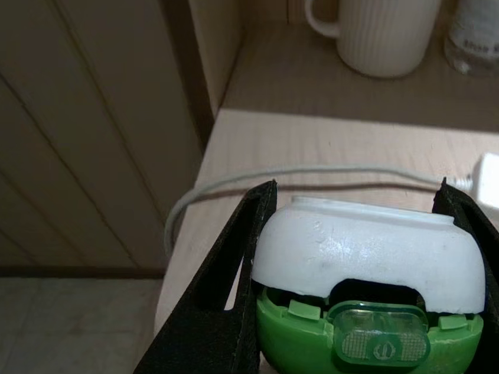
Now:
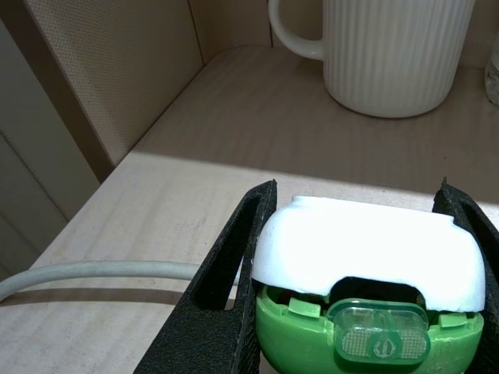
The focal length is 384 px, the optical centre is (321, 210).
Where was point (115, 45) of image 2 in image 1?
[211, 35]
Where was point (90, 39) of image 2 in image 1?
[204, 34]
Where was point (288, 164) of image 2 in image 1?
[330, 112]
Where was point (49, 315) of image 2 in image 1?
[220, 207]
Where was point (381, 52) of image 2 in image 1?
[384, 35]
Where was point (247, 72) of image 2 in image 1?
[277, 46]
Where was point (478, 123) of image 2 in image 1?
[442, 79]
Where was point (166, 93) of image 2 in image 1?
[229, 65]
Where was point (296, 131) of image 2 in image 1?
[328, 89]
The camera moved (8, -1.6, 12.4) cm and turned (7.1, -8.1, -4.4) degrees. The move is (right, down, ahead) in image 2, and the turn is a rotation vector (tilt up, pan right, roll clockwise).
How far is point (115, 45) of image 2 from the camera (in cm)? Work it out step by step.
Same point in image 1: (211, 35)
Lens distortion: small
With the camera's turn undone = (211, 35) rotated by (-7.1, 8.1, 4.4) degrees = (282, 88)
Disparity in x = 282 - 115 = 167 px
Pixels from centre = 282 - 321 = -39 px
Depth = (focal length · move right - pixels from centre · move ahead) / disparity = (384 · 8 - (-39) · 12.4) / 167 = (3072 - (-483.6)) / 167 = 3555.6 / 167 = 21.3 cm
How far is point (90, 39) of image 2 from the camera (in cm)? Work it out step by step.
Same point in image 1: (204, 34)
Lens distortion: small
With the camera's turn undone = (204, 34) rotated by (-7.1, 8.1, 4.4) degrees = (276, 87)
Disparity in x = 276 - 90 = 186 px
Pixels from centre = 276 - 321 = -45 px
Depth = (focal length · move right - pixels from centre · move ahead) / disparity = (384 · 8 - (-45) · 12.4) / 186 = (3072 - (-558)) / 186 = 3630 / 186 = 19.5 cm
